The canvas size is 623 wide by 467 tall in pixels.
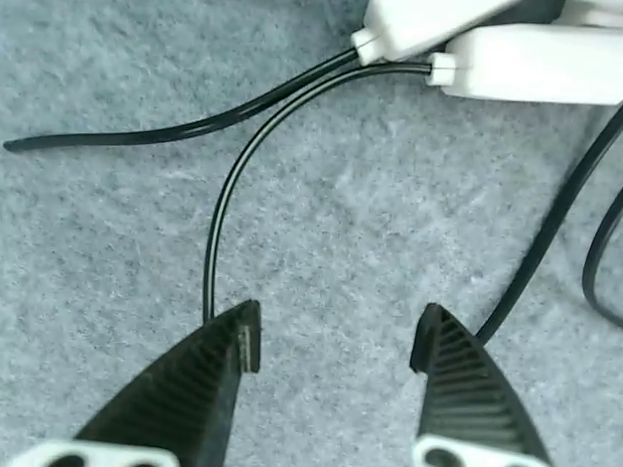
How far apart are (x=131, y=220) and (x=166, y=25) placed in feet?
0.26

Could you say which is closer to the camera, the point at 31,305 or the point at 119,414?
the point at 119,414

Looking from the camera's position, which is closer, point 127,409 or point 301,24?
point 127,409

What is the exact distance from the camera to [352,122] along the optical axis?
0.18 metres

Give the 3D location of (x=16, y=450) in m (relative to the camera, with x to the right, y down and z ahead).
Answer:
(-0.154, 0.113, 0.233)

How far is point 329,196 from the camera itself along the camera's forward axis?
0.19m

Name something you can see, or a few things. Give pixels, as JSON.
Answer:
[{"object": "dark cable", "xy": [552, 234]}]

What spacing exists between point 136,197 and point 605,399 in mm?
240

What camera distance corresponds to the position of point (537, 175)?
0.18 meters

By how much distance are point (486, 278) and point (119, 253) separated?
0.530ft

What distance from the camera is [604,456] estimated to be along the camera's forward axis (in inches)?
9.28

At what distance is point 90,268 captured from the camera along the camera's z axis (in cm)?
20.0

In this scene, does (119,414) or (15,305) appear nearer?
(119,414)

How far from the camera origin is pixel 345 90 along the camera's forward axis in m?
0.17

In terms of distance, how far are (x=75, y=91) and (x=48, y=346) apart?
4.66 inches

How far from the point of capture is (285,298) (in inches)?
8.05

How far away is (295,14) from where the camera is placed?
17.0 cm

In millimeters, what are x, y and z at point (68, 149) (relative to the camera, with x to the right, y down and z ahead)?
(-99, -34, 183)
